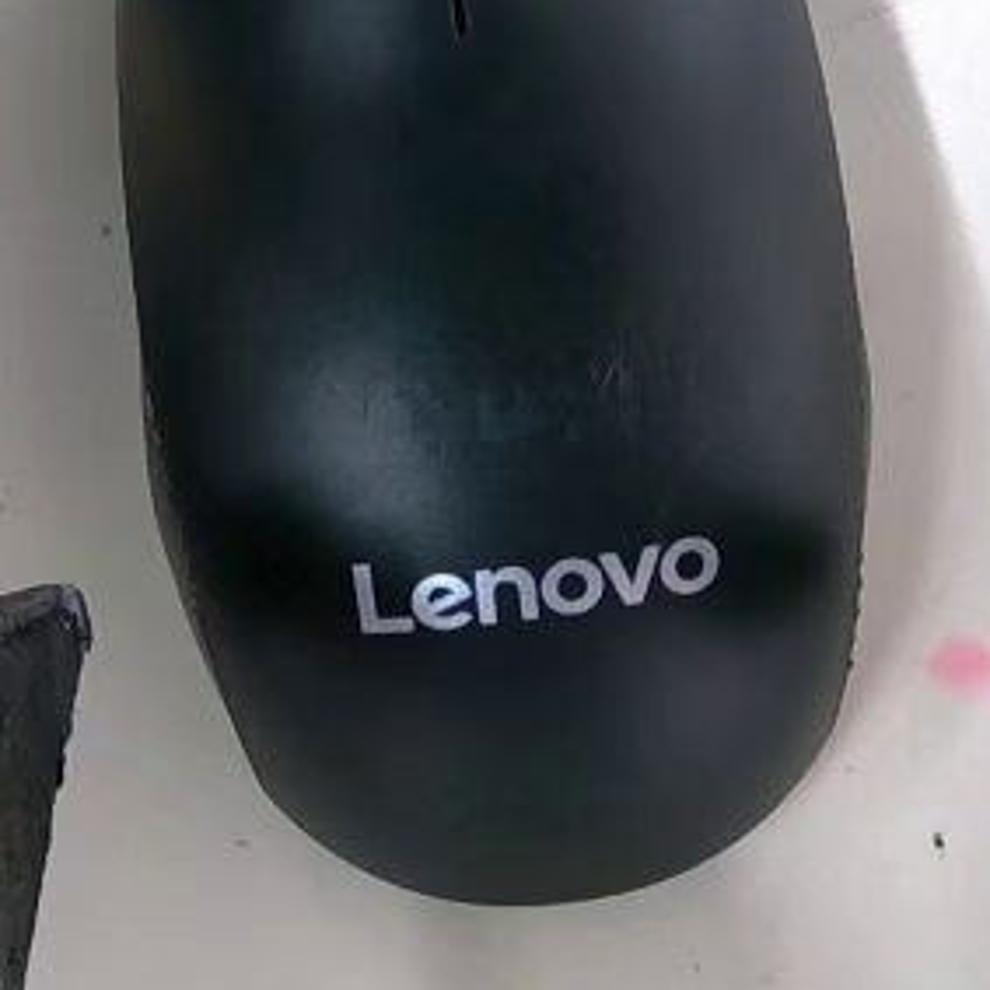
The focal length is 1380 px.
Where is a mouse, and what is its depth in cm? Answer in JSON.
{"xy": [508, 379], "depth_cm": 10.6}
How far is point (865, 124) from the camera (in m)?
0.134
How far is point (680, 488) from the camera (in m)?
0.105
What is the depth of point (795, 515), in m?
0.107
